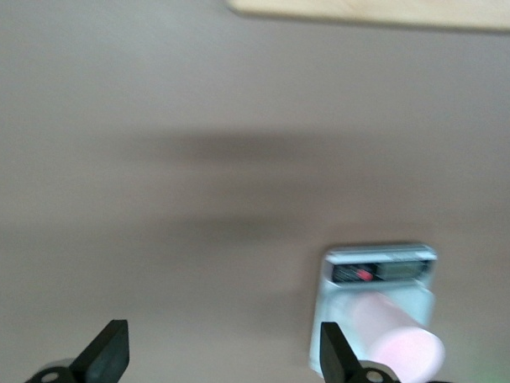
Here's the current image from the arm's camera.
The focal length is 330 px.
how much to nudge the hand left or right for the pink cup right by 16.0cm
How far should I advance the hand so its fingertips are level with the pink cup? approx. 15.2cm
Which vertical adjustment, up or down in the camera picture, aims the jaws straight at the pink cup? down
